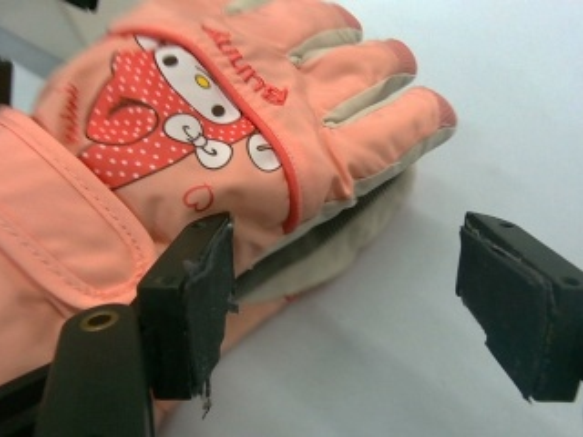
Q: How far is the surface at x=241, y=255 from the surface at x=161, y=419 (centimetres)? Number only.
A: 7.6
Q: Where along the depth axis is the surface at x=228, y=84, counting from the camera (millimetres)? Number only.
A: 126
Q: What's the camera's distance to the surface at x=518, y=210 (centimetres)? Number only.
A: 18.0
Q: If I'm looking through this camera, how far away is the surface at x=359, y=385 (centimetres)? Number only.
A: 14.7
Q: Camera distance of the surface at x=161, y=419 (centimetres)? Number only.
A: 14.8
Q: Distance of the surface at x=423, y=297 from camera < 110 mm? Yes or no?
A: No.
